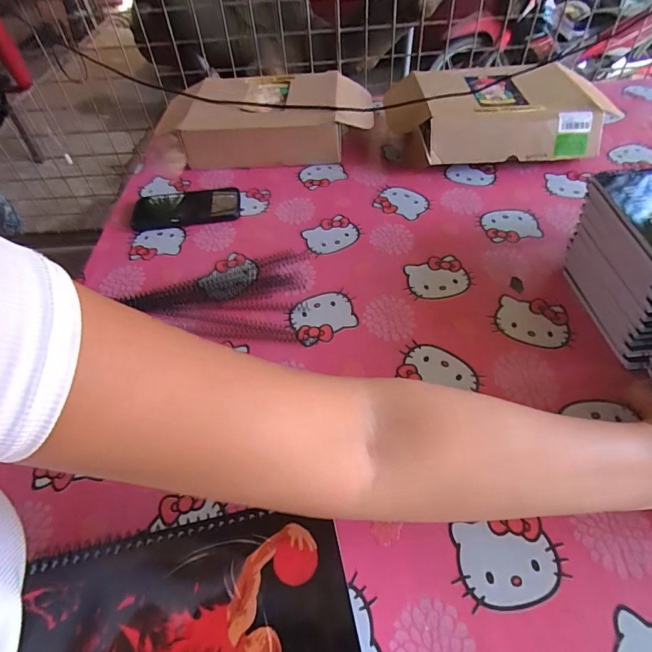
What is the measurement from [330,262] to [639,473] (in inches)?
16.10

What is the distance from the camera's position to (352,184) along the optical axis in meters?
0.687

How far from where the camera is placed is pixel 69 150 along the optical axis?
3.329 ft

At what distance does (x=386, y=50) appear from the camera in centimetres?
90.6

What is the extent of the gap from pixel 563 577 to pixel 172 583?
292 mm

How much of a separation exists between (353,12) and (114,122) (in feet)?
2.034

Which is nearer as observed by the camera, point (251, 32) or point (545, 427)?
point (545, 427)

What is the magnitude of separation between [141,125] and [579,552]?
3.781 feet

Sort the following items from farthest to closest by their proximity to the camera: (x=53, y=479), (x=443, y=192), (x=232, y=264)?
1. (x=443, y=192)
2. (x=232, y=264)
3. (x=53, y=479)

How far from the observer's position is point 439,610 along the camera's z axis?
0.315 meters

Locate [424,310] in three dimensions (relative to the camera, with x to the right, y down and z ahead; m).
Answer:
(0.122, -0.020, 0.507)

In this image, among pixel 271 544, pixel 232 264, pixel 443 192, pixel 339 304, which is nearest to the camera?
pixel 271 544

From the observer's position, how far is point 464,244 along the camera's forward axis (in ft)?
1.852

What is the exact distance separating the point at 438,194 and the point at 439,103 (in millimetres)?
136

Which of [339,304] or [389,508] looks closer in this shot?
[389,508]

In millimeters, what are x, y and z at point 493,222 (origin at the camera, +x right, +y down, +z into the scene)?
(243, -150, 598)

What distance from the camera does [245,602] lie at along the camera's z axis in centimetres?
23.3

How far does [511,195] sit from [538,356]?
30.7 centimetres

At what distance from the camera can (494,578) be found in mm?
325

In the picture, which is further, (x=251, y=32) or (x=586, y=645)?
(x=251, y=32)

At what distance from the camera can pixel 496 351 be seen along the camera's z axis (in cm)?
45.8

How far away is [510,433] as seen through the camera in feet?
0.760

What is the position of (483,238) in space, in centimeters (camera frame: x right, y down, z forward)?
(22.1, -12.3, 57.8)
